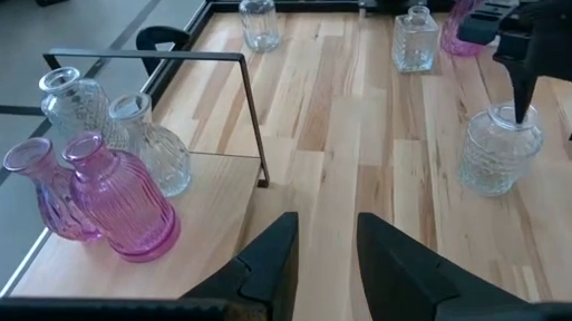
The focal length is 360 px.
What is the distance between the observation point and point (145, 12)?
9.235 feet

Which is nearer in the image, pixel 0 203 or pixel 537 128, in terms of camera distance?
pixel 537 128

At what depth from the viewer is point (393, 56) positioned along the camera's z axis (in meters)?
0.586

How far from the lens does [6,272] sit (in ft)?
4.576

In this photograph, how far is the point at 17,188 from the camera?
5.551 ft

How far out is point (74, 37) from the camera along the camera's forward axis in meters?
2.661

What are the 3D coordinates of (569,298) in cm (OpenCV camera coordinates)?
(26.1, 12.7, 31.8)

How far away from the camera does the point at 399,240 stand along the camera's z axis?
0.083 metres

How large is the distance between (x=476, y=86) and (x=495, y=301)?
0.548 meters

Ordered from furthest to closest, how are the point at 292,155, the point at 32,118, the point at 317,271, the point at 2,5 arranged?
the point at 2,5
the point at 32,118
the point at 292,155
the point at 317,271

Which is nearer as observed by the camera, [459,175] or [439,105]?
[459,175]

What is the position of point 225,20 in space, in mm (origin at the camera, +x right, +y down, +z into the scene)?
(-122, -285, 743)

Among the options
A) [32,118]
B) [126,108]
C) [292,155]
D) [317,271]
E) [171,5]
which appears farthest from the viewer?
[171,5]

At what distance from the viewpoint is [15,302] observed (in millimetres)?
35

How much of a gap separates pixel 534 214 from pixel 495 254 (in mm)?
72

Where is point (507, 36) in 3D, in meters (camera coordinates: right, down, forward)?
(0.179, -0.101, 0.284)

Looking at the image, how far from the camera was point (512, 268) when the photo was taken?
1.125 feet

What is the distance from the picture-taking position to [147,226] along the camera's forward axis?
326 millimetres

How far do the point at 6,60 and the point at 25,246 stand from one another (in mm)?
1705

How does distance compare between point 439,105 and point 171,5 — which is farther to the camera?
point 171,5

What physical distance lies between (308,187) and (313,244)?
3.04 inches

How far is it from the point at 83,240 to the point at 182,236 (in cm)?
9.3

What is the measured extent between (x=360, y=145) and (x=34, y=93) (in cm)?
240.1
